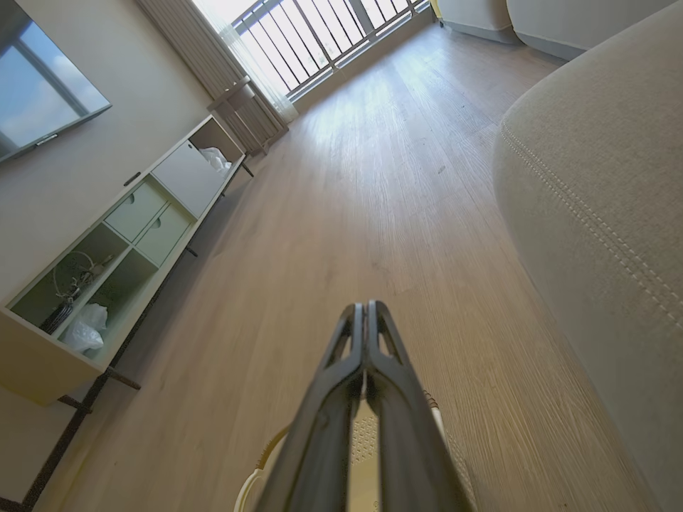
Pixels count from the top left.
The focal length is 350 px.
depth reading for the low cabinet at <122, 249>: 5ft
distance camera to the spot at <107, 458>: 4ft
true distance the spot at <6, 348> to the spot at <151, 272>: 2ft
